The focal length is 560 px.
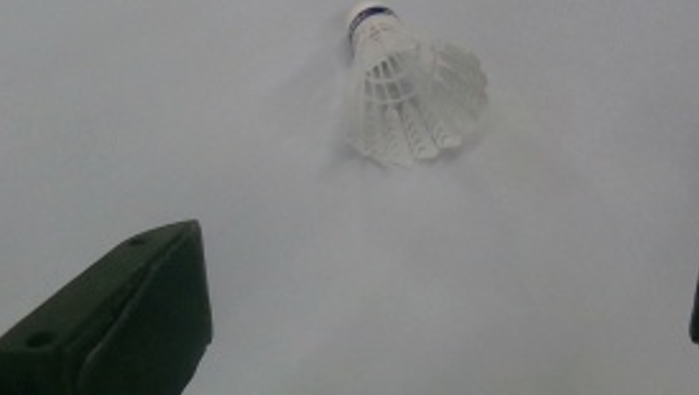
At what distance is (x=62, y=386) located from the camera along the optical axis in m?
0.062

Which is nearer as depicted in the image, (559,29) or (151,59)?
(151,59)

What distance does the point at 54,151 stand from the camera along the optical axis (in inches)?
8.57

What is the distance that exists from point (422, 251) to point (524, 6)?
0.181 meters

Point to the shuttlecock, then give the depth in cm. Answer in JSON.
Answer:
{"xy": [409, 98], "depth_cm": 26.6}

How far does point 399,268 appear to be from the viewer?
0.226 meters

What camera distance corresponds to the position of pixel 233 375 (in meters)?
0.193

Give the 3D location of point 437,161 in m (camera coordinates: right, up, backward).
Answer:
(0.041, 0.016, -0.256)

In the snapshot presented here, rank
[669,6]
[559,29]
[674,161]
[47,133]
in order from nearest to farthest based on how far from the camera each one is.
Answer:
[47,133], [674,161], [559,29], [669,6]

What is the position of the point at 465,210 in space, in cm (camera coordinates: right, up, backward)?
(5.3, -0.6, -24.6)

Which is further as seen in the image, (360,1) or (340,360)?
(360,1)

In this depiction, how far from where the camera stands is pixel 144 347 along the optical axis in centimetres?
7.5

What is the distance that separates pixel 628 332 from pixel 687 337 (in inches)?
1.25

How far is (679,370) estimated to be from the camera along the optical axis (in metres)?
0.231

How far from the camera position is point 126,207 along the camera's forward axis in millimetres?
214

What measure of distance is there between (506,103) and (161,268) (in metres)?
0.238

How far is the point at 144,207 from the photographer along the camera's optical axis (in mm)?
215

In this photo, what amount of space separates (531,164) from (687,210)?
91 mm
